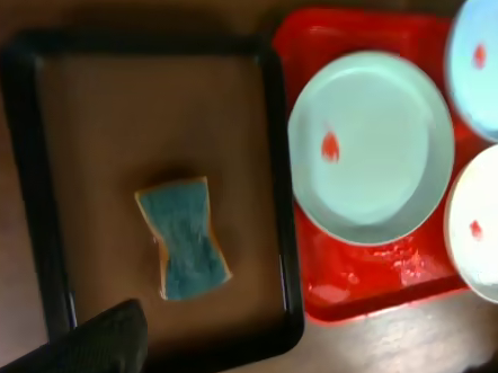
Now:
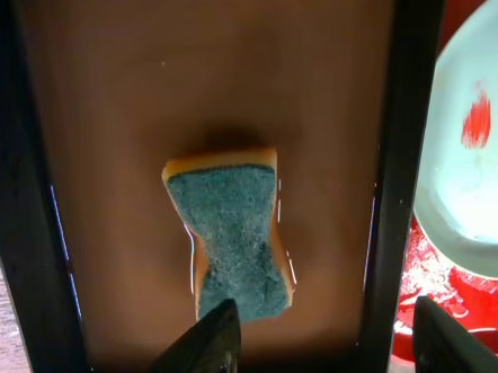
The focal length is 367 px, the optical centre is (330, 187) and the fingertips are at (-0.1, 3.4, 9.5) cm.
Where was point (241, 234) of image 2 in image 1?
[189, 229]
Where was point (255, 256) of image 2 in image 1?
[200, 244]
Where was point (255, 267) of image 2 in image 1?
[201, 252]
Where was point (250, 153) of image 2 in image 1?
[190, 180]
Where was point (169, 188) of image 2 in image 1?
[140, 204]
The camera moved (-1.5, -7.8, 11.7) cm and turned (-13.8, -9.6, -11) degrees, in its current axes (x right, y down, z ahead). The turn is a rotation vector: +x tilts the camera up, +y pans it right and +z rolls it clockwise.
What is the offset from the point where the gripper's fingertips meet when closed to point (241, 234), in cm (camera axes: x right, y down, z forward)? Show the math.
Same point in image 1: (189, 229)
Lens distortion: small
With the camera's turn undone = (189, 229) rotated by (13.8, 9.6, 11) degrees = (258, 120)
Parallax in y = 120 - 234 = -114 px
Pixels from centre = 120 - 187 = -67 px
Depth = (focal length * move down - pixels from centre * move ahead) / parallax = (367 * (-7.8) - (-67) * 11.7) / (-114) = (-2862.6 - (-783.9)) / (-114) = -2078.7 / (-114) = 18.2 cm
Right of the camera = (x - centre x) * depth / focal length = (241 - 330) * 18.2 / 367 = -4.4 cm
Down from the camera = (y - centre y) * depth / focal length = (234 - 187) * 18.2 / 367 = 2.3 cm
From the fingertips = (right, down, depth) - fingertips = (-4.4, 2.3, 18.2) - (-0.1, 3.4, 9.5) = (-4.3, -1.1, 8.7) cm
If I closed now, would that point be between the fingertips? no
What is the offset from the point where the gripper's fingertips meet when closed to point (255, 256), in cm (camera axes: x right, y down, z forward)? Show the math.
Same point in image 1: (200, 244)
Lens distortion: small
With the camera's turn undone = (200, 244) rotated by (13.8, 9.6, 11) degrees = (266, 136)
Parallax in y = 136 - 256 = -120 px
Pixels from centre = 136 - 187 = -51 px
Depth = (focal length * move down - pixels from centre * move ahead) / parallax = (367 * (-7.8) - (-51) * 11.7) / (-120) = (-2862.6 - (-596.7)) / (-120) = -2265.9 / (-120) = 18.9 cm
Right of the camera = (x - centre x) * depth / focal length = (255 - 330) * 18.9 / 367 = -3.9 cm
Down from the camera = (y - centre y) * depth / focal length = (256 - 187) * 18.9 / 367 = 3.6 cm
From the fingertips = (right, down, depth) - fingertips = (-3.9, 3.6, 18.9) - (-0.1, 3.4, 9.5) = (-3.8, 0.2, 9.4) cm
If I closed now, would that point be between the fingertips? no
